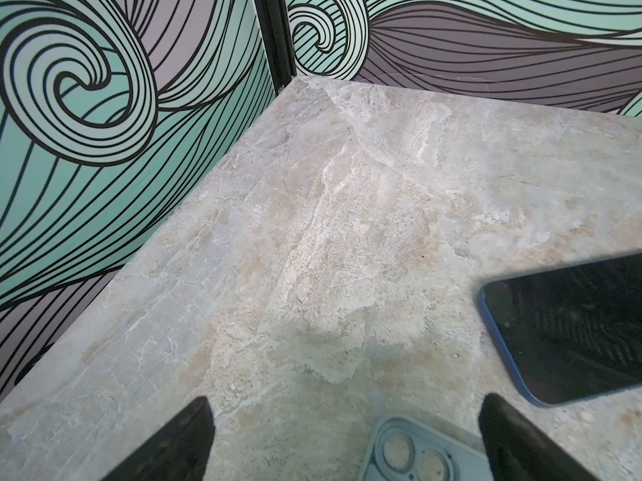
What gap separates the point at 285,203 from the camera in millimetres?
260

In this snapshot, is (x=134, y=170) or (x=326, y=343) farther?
(x=134, y=170)

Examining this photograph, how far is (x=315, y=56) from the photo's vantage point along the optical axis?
42.4 cm

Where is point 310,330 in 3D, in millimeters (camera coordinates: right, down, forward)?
(-6, 56, 184)

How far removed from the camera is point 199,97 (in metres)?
0.33

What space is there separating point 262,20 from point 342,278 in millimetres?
375

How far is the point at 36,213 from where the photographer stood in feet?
0.73

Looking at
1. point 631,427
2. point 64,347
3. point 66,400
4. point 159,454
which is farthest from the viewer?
point 64,347

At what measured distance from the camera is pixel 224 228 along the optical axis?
24.9cm

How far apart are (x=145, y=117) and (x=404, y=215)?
259 millimetres

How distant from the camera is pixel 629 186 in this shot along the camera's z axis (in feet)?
0.74

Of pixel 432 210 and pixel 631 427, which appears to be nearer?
pixel 631 427

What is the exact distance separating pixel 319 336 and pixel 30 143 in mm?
238

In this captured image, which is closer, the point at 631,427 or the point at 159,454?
the point at 159,454

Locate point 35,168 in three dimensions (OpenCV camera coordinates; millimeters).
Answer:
(-203, -48, 218)

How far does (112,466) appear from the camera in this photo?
0.502 ft

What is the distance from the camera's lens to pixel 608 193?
0.22m

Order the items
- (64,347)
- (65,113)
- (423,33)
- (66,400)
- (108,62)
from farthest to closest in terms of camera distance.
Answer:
(423,33)
(108,62)
(65,113)
(64,347)
(66,400)

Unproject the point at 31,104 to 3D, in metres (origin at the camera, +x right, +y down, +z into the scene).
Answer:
(-0.197, -0.087, 0.211)

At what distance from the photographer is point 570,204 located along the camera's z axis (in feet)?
0.72

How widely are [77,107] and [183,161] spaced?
0.10 m

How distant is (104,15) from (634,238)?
0.45 meters
